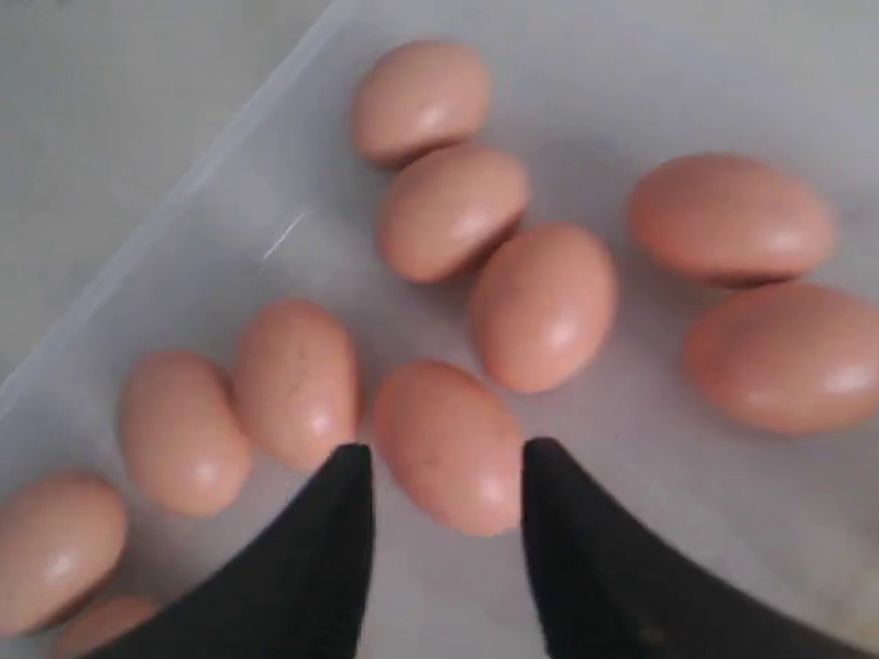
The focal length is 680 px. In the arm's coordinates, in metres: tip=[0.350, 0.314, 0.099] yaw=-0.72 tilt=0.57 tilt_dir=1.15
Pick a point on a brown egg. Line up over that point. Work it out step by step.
Brown egg: at (544, 294)
Where the gripper would land: (484, 469)
Error right in the image ≈ 0.018 m
Error up in the image ≈ 0.051 m
Image right, in the arm's axes = (cos(yaw), sin(yaw)) = (cos(-0.72), sin(-0.72)) = (0.752, -0.659)
Image up, in the arm's axes = (-sin(yaw), cos(yaw)) = (0.659, 0.752)
Move = error right · image right + error up · image up = 0.018 · (0.752, -0.659) + 0.051 · (0.659, 0.752) = (0.047, 0.026) m
Goal = tip + move = (0.350, 0.314) + (0.047, 0.026) = (0.397, 0.340) m
Distance to move = √(0.047² + 0.026²) = 0.054 m
Already lined up (within 0.02 m)? 0.054 ≥ 0.02, so no
